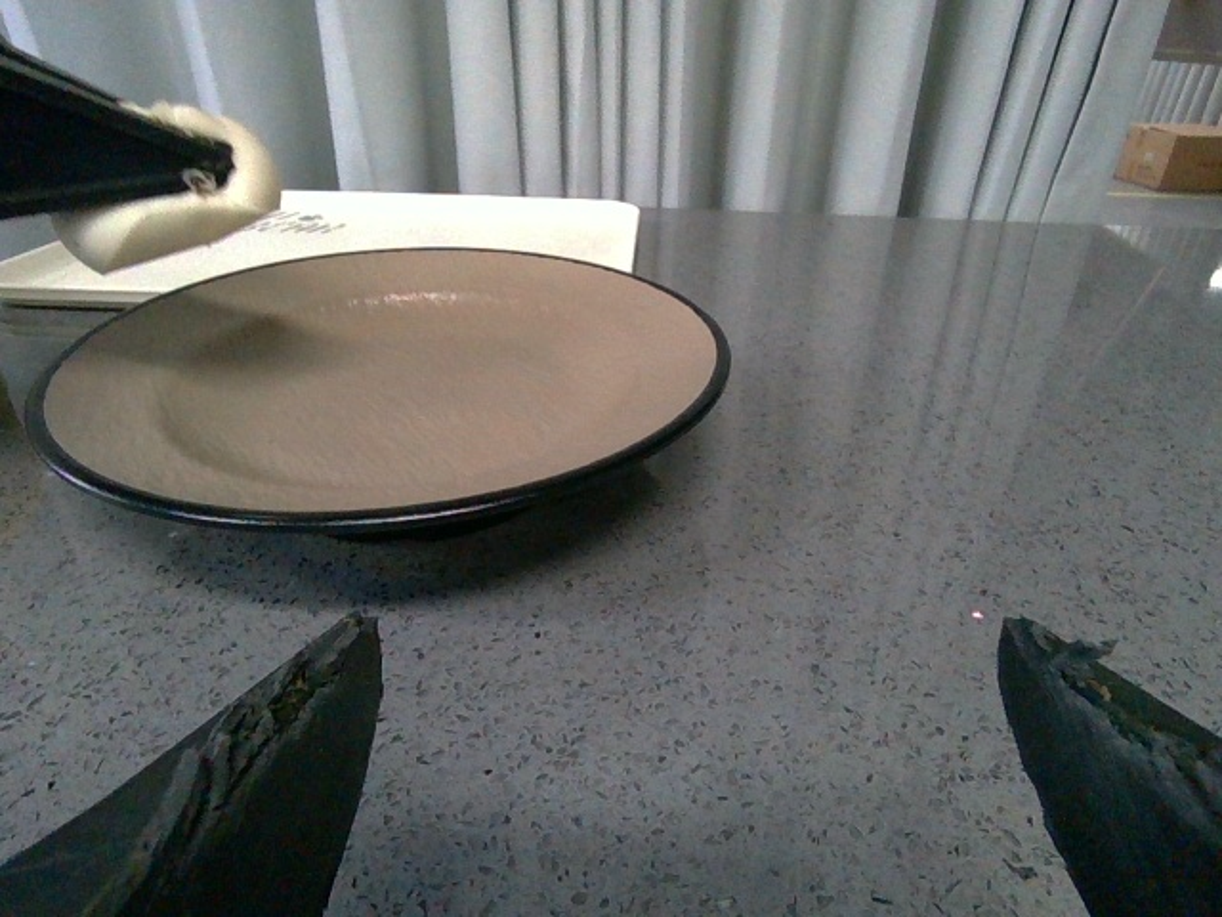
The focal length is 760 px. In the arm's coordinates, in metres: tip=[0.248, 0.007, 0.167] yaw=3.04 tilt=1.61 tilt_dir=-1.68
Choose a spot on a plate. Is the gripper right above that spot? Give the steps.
Plate: pixel (358, 392)
Where the gripper would land: below the picture
Gap right in the picture ≈ -0.106 m
Gap up in the picture ≈ 0.191 m
Picture right, in the arm's axes = (cos(yaw), sin(yaw)) = (cos(3.04), sin(3.04)) = (-0.995, 0.101)
Picture up, in the arm's axes = (-sin(yaw), cos(yaw)) = (-0.101, -0.995)
Move = gap right × picture right + gap up × picture up = -0.106 × (-0.995, 0.101) + 0.191 × (-0.101, -0.995) = (0.086, -0.201) m
Goal = tip + move = (0.248, 0.007) + (0.086, -0.201) = (0.334, -0.194) m
Distance to move = √(0.086² + (-0.201)²) = 0.219 m
Lined up (within 0.02 m)? 0.219 ≥ 0.02, so no
